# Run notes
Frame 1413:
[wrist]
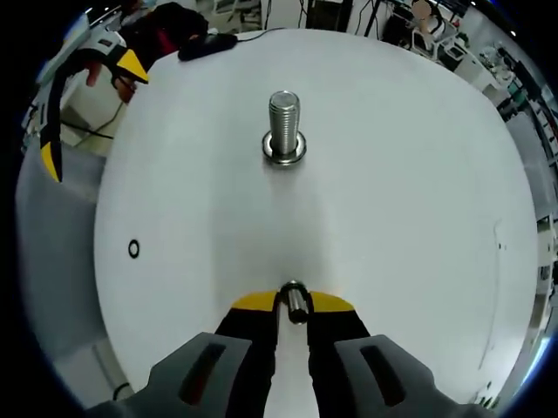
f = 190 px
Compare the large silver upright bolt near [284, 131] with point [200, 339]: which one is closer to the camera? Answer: Point [200, 339]
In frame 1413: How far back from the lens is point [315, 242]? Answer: 140 millimetres
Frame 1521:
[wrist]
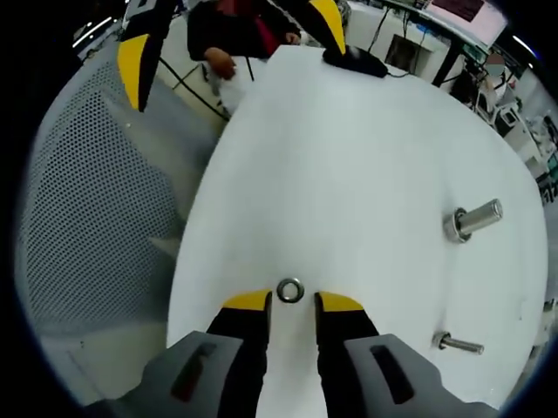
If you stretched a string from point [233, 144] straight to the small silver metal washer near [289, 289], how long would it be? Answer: 138 millimetres
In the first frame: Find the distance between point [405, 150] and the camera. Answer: 162 millimetres
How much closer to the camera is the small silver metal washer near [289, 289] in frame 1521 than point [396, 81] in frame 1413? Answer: 72 millimetres
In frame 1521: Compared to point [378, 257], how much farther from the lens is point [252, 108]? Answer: 54 millimetres
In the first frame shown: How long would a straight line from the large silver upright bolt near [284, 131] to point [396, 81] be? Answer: 247 millimetres
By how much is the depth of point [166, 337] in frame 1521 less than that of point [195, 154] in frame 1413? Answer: 51 millimetres
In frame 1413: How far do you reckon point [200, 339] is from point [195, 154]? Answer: 158 millimetres
